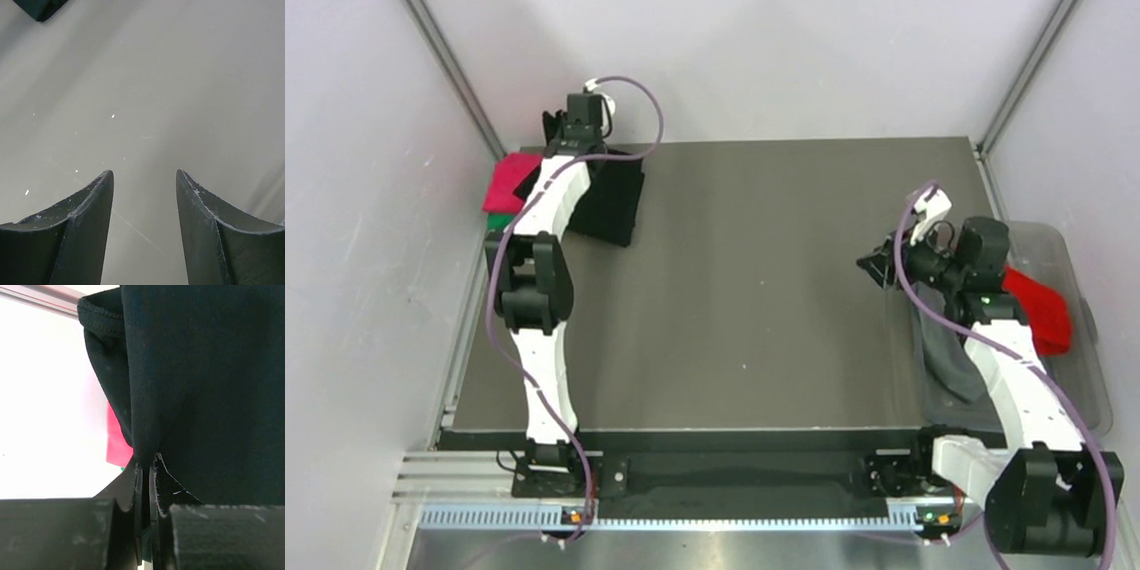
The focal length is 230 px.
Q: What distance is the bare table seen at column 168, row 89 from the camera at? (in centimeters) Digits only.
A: 38.6
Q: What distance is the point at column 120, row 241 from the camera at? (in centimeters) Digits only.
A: 31.9
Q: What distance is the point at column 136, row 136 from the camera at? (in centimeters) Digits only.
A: 36.9
